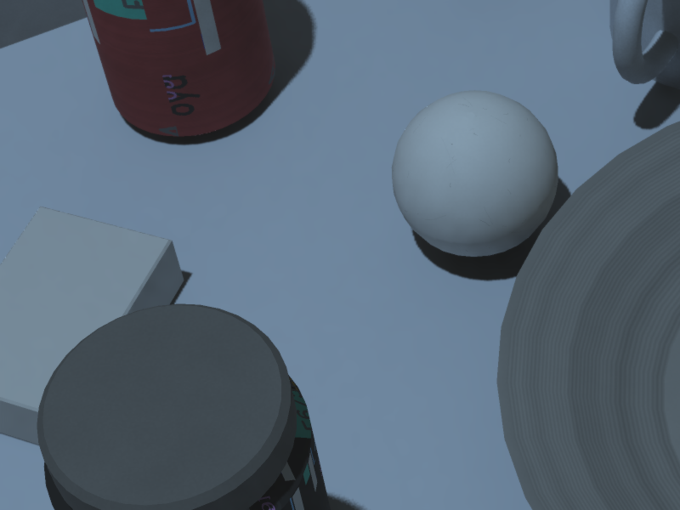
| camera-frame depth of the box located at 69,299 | 55.3 centimeters |
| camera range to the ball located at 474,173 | 53.4 centimeters |
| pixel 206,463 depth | 39.4 centimeters |
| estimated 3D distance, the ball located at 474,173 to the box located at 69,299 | 14.2 centimeters |
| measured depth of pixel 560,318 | 53.3 centimeters |
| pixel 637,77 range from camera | 57.8 centimeters |
